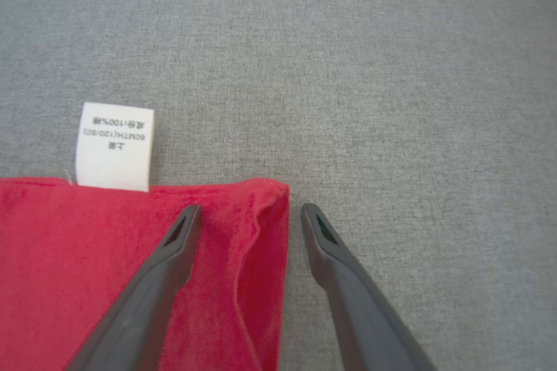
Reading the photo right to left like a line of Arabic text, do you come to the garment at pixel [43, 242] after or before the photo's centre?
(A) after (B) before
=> A
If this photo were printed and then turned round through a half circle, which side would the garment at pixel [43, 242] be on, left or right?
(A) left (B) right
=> B
